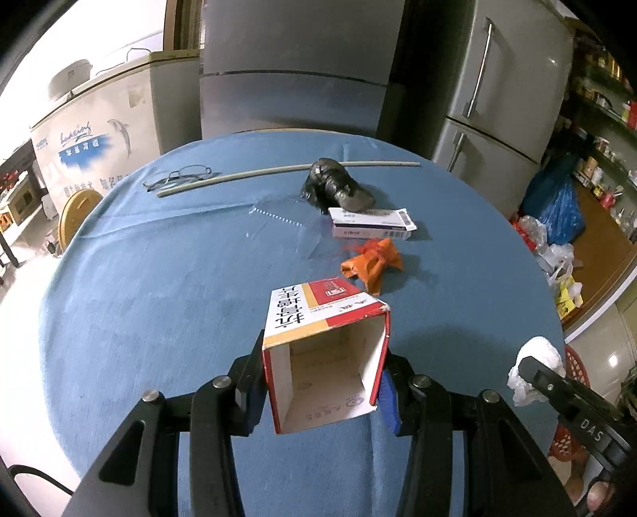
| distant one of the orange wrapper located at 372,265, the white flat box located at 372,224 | white flat box |
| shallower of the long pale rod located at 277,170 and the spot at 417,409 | spot at 417,409 |
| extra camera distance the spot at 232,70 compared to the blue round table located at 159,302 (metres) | 0.291 |
